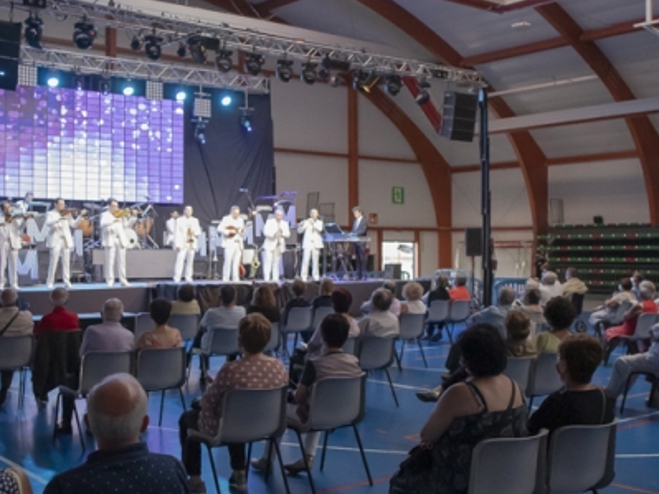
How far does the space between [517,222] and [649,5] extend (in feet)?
36.1

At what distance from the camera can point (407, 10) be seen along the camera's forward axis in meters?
20.1

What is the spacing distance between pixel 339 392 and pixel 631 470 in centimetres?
217

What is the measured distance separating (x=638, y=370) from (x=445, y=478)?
13.9 feet

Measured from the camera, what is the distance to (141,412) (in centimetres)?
285

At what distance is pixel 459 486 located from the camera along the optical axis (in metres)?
3.58

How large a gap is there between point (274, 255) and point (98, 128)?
499 cm

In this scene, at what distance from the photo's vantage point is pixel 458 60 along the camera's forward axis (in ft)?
70.0

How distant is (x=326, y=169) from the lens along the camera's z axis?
23.4m

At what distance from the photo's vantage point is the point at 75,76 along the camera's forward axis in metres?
17.0

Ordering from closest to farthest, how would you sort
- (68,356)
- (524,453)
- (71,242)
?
(524,453) → (68,356) → (71,242)

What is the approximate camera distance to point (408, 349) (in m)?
12.4

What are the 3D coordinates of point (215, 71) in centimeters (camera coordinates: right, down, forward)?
(-263, -404, 1939)

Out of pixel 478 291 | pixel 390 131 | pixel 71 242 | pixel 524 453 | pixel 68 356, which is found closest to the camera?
pixel 524 453

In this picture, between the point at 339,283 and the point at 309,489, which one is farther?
the point at 339,283

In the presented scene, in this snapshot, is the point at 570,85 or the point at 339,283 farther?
the point at 570,85

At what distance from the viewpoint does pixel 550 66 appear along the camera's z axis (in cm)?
2034

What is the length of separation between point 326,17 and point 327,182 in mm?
4636

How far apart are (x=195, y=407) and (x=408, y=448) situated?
1871 mm

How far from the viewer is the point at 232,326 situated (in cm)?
853

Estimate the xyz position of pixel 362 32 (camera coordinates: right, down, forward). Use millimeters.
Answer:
(851, -5479, 21395)

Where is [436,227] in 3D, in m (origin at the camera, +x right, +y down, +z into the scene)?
(3.34, -0.61, 25.83)

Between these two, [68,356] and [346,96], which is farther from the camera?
[346,96]
